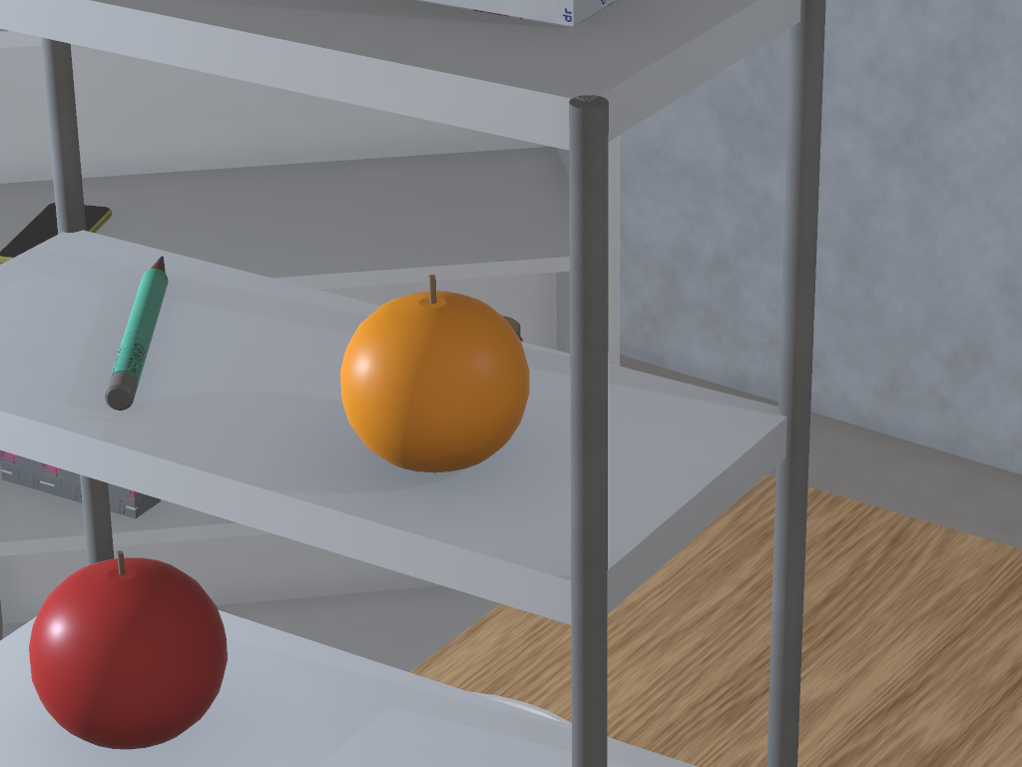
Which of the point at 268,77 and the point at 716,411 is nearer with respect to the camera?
the point at 268,77

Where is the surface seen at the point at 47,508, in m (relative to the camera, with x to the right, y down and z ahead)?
(-0.498, 0.135, 3.071)

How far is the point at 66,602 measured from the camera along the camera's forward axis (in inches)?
45.57

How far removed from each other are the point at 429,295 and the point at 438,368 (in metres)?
0.032

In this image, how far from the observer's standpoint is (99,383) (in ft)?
3.614

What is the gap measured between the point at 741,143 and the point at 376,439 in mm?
2851

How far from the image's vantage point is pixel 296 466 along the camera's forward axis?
3.405 ft

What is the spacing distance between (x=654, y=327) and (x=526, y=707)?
8.490 ft

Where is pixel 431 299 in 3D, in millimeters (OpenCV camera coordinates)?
(-28, -30, 1012)

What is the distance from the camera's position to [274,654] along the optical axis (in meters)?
1.250

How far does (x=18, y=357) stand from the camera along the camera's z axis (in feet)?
3.688

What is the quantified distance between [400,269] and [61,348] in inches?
71.28

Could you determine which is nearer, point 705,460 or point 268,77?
point 268,77

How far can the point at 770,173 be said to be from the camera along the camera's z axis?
3.807 meters

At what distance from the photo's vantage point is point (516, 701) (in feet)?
4.800

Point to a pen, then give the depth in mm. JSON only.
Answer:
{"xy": [137, 338], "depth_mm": 1113}

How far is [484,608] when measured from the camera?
3.419 meters

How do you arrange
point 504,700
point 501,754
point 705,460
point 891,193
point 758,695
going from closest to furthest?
point 705,460
point 501,754
point 504,700
point 758,695
point 891,193
